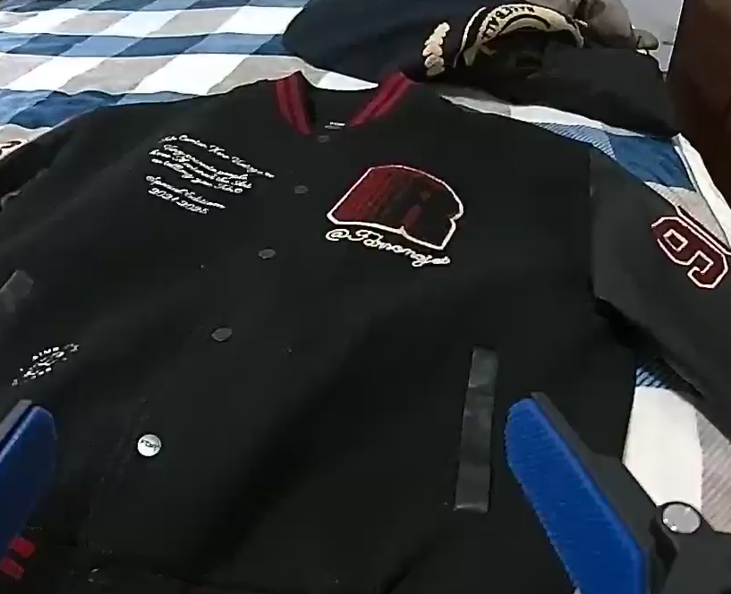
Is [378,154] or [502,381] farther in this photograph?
[378,154]

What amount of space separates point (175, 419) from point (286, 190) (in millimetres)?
304

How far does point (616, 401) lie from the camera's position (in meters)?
0.365

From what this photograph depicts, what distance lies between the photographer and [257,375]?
0.353m

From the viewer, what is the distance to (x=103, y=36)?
103.0 cm

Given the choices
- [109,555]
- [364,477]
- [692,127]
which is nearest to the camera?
[109,555]

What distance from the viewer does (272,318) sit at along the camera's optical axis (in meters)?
0.412

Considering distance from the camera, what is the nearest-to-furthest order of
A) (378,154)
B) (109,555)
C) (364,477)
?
(109,555) < (364,477) < (378,154)

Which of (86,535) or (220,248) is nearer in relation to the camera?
(86,535)

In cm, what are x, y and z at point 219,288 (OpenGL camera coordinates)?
(-11.9, 0.6, -44.0)

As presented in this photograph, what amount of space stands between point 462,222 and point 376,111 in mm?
202

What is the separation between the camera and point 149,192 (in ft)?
1.657

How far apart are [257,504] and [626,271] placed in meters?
0.324

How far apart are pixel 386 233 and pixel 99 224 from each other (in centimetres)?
26.5

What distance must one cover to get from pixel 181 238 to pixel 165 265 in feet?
0.124

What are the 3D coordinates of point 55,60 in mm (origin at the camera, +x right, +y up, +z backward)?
(-622, 482, -918)

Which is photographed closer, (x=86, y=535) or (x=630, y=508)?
(x=630, y=508)

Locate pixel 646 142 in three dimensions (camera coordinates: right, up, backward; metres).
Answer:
(0.405, 0.205, -0.685)

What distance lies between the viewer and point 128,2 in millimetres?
1218

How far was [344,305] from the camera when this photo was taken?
429mm

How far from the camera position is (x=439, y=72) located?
720 millimetres

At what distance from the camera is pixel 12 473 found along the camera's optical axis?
90 millimetres

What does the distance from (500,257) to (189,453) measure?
316mm
